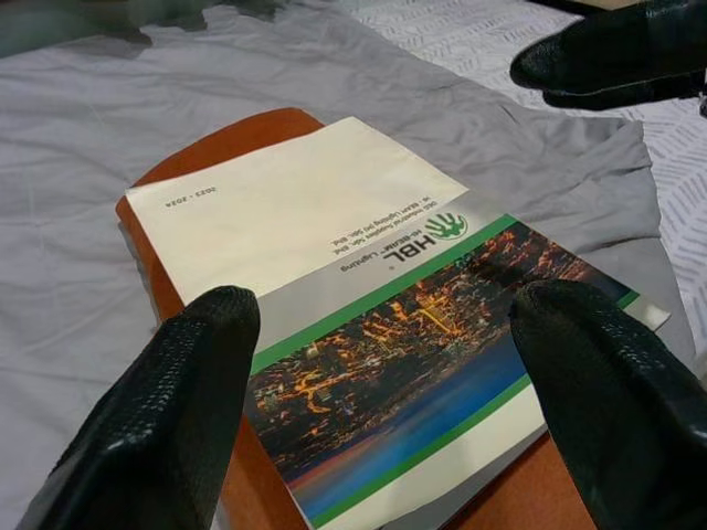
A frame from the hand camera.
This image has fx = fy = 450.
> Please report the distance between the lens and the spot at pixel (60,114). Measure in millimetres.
626 millimetres, roughly.
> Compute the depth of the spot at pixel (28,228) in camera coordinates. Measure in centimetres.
The spot at pixel (28,228) sits about 46.8 centimetres away.
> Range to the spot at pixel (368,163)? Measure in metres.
It's roughly 0.346 metres from the lens.
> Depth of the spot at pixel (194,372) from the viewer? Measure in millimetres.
Estimated at 67 millimetres.
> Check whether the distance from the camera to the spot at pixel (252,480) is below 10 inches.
Yes.
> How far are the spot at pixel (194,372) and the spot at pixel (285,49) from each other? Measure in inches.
approx 32.5 inches
